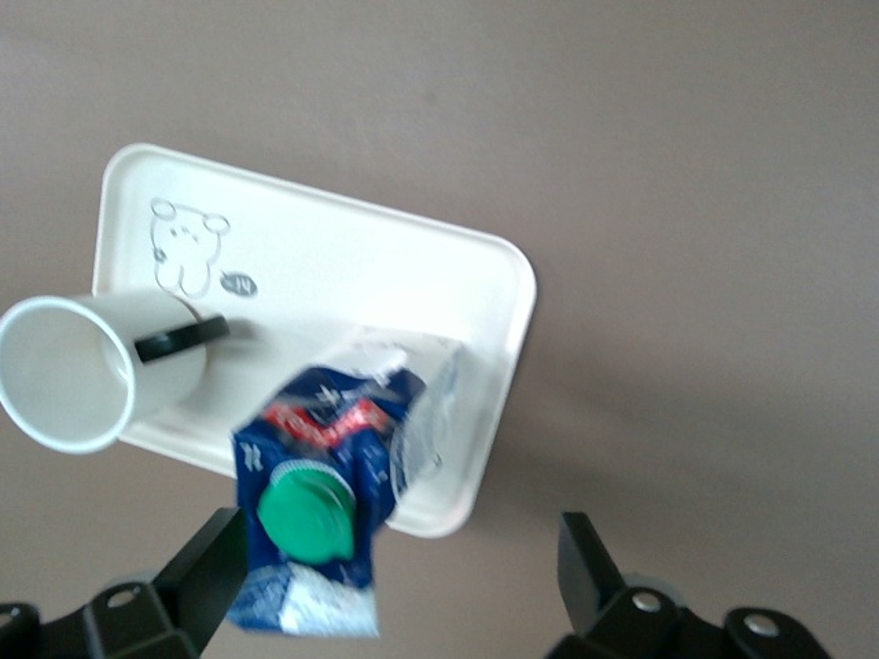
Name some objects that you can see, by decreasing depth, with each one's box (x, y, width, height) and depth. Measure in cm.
white tray: [93, 144, 443, 393]; 36.9 cm
white mug: [0, 290, 229, 163]; 36.4 cm

